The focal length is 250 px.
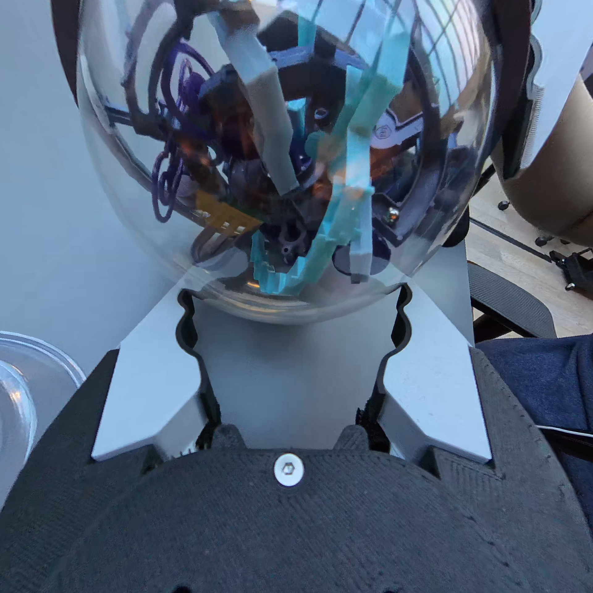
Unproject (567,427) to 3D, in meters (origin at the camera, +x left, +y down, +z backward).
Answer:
(-0.199, 0.096, -0.183)

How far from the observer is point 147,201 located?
84 mm

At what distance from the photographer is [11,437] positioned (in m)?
0.110

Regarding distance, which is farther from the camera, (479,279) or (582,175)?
(479,279)

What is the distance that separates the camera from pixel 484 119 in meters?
0.077

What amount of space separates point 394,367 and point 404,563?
0.044 meters

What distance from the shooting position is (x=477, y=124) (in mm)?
76

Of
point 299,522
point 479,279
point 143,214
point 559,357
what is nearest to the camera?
point 299,522

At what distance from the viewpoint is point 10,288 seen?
0.449 ft

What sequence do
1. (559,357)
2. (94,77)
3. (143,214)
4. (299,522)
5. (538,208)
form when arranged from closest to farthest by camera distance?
(299,522) → (94,77) → (143,214) → (559,357) → (538,208)

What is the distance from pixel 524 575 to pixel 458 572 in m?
0.013

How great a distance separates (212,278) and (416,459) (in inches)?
3.43

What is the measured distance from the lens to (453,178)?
8.1 cm

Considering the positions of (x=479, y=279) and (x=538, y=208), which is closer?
(x=538, y=208)

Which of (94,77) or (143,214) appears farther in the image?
(143,214)

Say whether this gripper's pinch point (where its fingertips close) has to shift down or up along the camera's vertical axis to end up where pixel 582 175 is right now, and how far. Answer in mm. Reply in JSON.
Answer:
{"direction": "up", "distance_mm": 103}

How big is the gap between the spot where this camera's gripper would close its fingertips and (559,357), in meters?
0.274

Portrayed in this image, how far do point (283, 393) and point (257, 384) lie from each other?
1.8 centimetres

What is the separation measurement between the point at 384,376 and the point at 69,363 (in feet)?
0.513

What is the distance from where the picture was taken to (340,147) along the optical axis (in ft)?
0.218

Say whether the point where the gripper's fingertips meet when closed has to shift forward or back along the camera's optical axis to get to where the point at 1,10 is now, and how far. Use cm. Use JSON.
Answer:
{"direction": "forward", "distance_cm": 7.9}

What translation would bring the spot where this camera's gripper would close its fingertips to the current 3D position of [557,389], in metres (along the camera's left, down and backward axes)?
(-0.217, 0.092, -0.054)

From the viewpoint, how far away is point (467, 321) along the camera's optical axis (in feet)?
0.780

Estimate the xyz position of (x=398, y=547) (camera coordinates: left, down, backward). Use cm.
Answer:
(-1.7, 4.1, -4.1)

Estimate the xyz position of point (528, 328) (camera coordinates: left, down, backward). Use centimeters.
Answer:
(-38.8, 5.3, -41.6)

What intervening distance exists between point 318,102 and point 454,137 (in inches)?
1.69

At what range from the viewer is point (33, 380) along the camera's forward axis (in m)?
0.123
